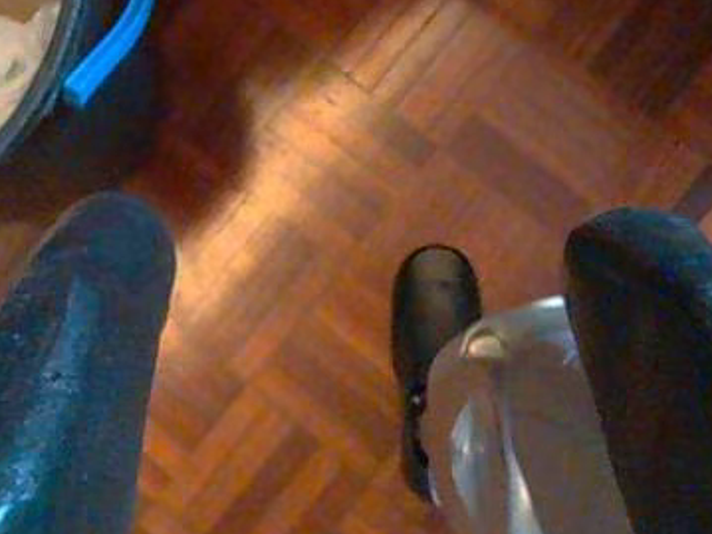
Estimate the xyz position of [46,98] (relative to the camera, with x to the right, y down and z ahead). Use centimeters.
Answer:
(-15.3, -8.3, 37.9)

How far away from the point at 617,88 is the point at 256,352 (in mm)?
359

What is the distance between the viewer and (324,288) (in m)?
0.646

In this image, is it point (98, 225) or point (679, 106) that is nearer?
point (98, 225)

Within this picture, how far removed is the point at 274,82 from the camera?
64.6 cm

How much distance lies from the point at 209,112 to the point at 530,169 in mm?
265

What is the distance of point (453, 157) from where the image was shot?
0.643m

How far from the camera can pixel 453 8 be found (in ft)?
2.115

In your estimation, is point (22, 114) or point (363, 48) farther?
point (363, 48)

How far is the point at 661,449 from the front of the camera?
0.082 m

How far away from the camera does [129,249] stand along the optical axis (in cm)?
8.3

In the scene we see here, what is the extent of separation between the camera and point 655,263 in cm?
8.5

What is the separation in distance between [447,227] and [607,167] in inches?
5.36

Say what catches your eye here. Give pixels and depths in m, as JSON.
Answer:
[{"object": "wooden floor", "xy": [506, 2], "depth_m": 0.644}]

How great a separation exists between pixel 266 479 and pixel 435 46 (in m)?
0.373

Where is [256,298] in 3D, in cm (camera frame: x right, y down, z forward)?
(-8.2, 2.5, 64.6)

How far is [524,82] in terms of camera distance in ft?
2.108
